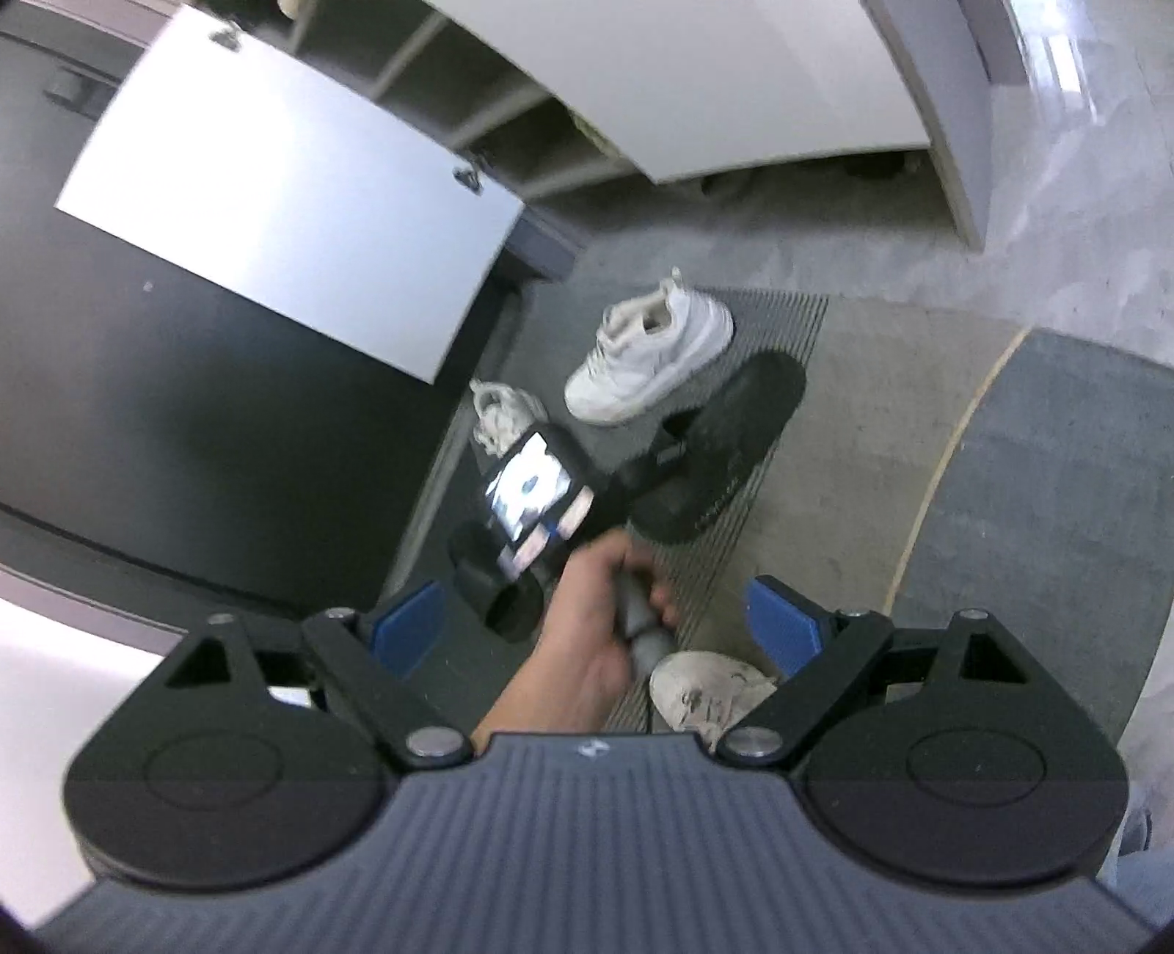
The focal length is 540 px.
[INFO] the white sneaker at (658, 339) - width: 14.3 cm.
[INFO] the white sneaker at (658, 339) depth estimate: 68.8 cm.
